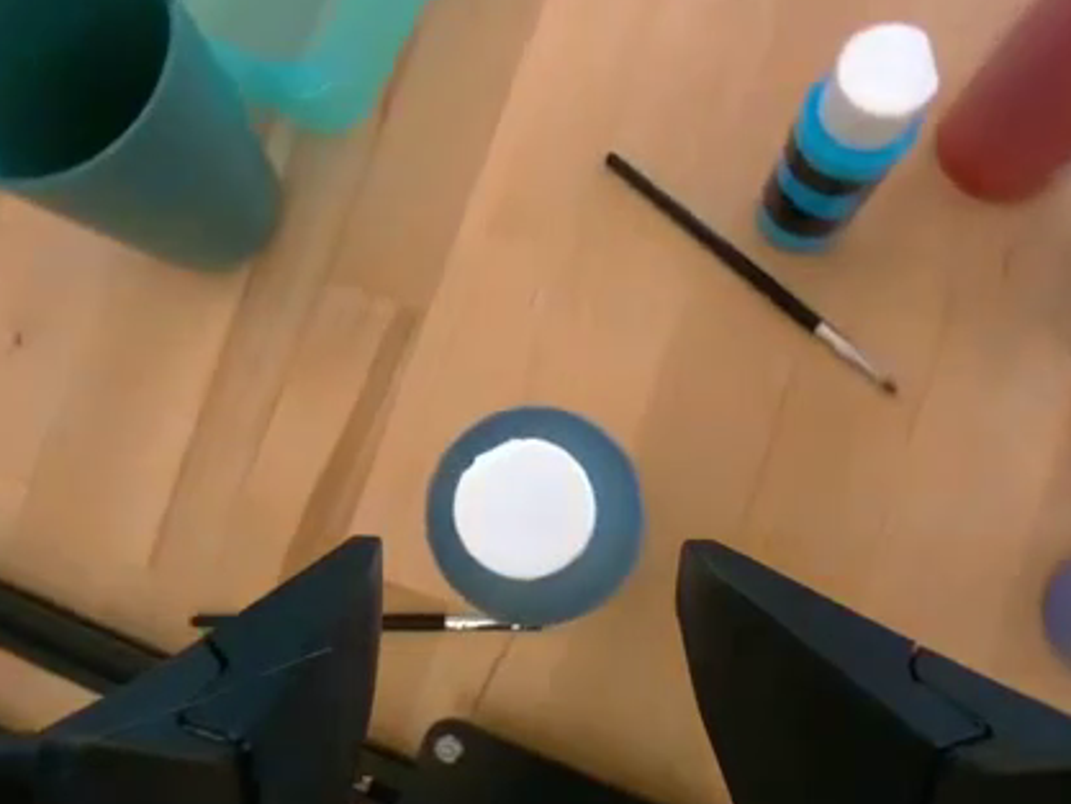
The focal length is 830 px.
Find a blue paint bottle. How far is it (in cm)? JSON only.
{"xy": [859, 124], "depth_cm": 22.9}
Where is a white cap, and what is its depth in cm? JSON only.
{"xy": [527, 507], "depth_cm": 15.9}
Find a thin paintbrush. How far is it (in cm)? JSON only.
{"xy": [697, 229], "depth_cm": 32.1}
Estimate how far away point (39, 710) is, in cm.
34.2
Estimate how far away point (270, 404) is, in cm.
34.3
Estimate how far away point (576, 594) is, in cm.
16.2
